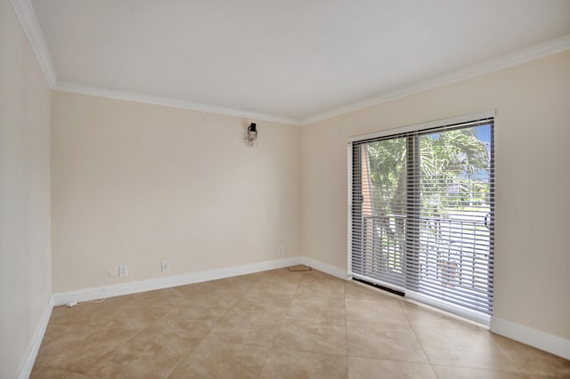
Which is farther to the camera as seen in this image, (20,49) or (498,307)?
(498,307)

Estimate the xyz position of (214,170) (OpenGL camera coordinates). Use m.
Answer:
(-1.00, 0.27, -4.07)

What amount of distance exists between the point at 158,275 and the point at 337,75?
10.5 ft

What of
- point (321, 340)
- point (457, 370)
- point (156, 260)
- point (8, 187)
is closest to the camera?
point (8, 187)

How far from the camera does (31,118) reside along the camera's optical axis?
87.8 inches

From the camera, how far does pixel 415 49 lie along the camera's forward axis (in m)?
2.37

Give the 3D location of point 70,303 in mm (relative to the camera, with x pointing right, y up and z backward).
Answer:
(-2299, -1228, -3102)

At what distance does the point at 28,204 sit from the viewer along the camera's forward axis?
85.2 inches

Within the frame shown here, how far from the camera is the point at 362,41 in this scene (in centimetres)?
224

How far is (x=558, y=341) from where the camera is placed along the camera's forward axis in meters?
2.22

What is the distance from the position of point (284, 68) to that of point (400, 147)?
5.48ft

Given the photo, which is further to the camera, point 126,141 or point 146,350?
point 126,141

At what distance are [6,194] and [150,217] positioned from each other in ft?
6.55

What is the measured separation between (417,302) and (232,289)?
85.5 inches

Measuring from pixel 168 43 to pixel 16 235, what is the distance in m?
1.70

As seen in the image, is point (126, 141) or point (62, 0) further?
point (126, 141)

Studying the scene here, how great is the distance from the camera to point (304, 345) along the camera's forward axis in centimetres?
237

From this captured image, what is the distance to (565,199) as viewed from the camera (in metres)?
2.20

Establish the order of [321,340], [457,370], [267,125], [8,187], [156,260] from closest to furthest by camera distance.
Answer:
1. [8,187]
2. [457,370]
3. [321,340]
4. [156,260]
5. [267,125]

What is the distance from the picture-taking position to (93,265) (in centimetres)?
329

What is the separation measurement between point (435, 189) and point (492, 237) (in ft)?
2.24

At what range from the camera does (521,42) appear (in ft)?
7.39

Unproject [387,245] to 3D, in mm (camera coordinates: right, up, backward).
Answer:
(1261, -693, -3543)
